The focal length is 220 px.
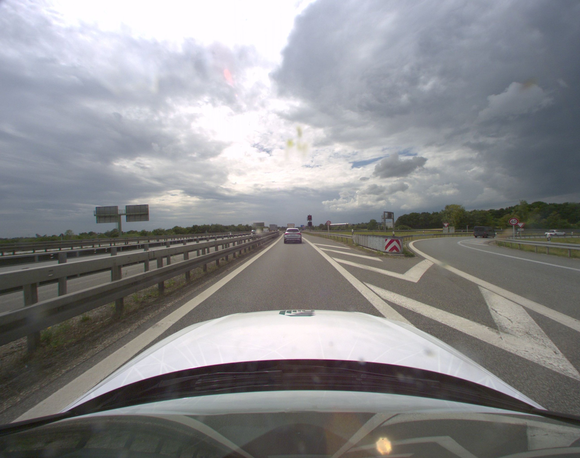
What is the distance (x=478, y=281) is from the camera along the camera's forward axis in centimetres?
611

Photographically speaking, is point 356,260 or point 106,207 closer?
point 356,260

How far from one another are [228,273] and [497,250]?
787 inches

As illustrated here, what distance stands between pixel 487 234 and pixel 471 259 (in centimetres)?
4442

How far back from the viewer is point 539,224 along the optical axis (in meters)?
70.8

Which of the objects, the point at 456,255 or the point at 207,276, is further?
the point at 456,255

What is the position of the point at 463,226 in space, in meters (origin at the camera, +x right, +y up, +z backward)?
(59.67, 0.49, -76.36)

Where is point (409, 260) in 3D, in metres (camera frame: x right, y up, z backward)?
(5.41, -1.50, -10.17)

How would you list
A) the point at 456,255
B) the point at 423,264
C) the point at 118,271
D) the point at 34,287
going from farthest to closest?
the point at 456,255, the point at 423,264, the point at 118,271, the point at 34,287

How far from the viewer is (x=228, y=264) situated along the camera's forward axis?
10037 mm

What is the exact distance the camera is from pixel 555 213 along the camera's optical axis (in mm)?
70183

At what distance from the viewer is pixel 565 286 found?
18.6 feet

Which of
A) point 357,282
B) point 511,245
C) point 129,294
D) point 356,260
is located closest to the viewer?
point 129,294

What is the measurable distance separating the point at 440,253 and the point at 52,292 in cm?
1744

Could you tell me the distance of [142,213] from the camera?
5539 centimetres

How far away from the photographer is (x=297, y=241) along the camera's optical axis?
21656 millimetres

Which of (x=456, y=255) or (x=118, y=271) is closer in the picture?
(x=118, y=271)

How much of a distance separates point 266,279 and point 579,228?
363ft

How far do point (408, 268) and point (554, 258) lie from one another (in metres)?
10.5

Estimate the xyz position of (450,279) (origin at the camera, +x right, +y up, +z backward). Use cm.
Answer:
(453, -148, -627)

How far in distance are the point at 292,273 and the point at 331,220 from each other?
31.0m

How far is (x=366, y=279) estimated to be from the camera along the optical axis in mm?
6288

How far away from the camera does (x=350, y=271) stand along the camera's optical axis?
7.67 metres
